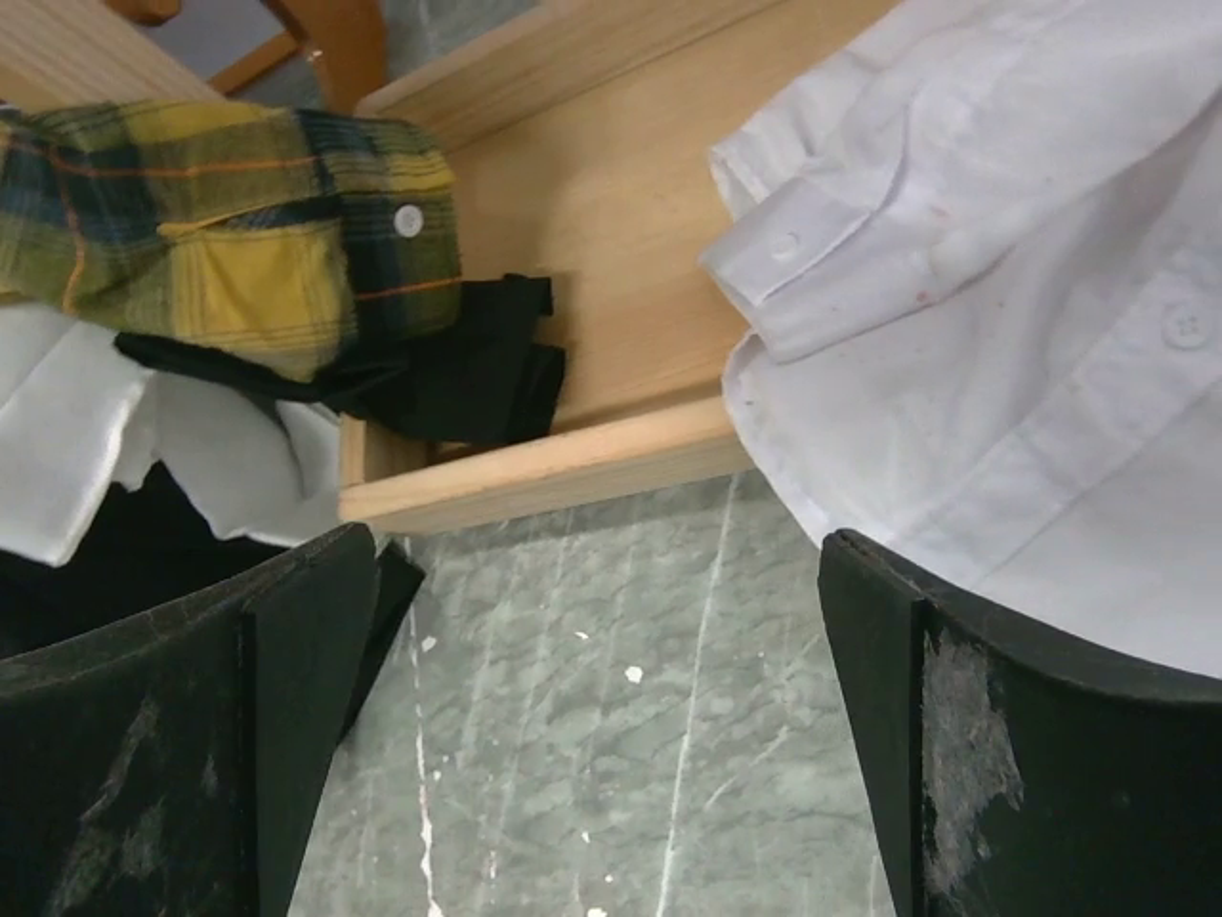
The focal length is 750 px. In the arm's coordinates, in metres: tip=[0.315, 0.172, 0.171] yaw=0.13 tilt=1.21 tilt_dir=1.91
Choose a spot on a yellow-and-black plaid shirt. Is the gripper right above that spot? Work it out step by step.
Yellow-and-black plaid shirt: at (210, 224)
Going straight down, the gripper lands at: (817, 600)
Gap right in the image ≈ -0.168 m
Gap up in the image ≈ 0.126 m
Image right, in the arm's axes = (cos(yaw), sin(yaw)) = (cos(0.13), sin(0.13)) = (0.992, 0.130)
Image up, in the arm's axes = (-sin(yaw), cos(yaw)) = (-0.130, 0.992)
Move = gap right × image right + gap up × image up = -0.168 × (0.992, 0.130) + 0.126 × (-0.130, 0.992) = (-0.183, 0.103) m
Goal = tip + move = (0.315, 0.172) + (-0.183, 0.103) = (0.132, 0.275) m
Length of the move = √((-0.183)² + 0.103²) = 0.210 m
Lined up (within 0.02 m)? 0.210 ≥ 0.02, so no
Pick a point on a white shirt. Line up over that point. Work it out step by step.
White shirt: at (969, 258)
Going straight down, the gripper lands at: (817, 600)
Gap right in the image ≈ 0.068 m
Gap up in the image ≈ 0.103 m
Image right, in the arm's axes = (cos(yaw), sin(yaw)) = (cos(0.13), sin(0.13)) = (0.992, 0.130)
Image up, in the arm's axes = (-sin(yaw), cos(yaw)) = (-0.130, 0.992)
Move = gap right × image right + gap up × image up = 0.068 × (0.992, 0.130) + 0.103 × (-0.130, 0.992) = (0.054, 0.111) m
Goal = tip + move = (0.315, 0.172) + (0.054, 0.111) = (0.369, 0.283) m
Length of the move = √(0.054² + 0.111²) = 0.123 m
Lined up to begin with (within 0.02 m)? 0.123 ≥ 0.02, so no
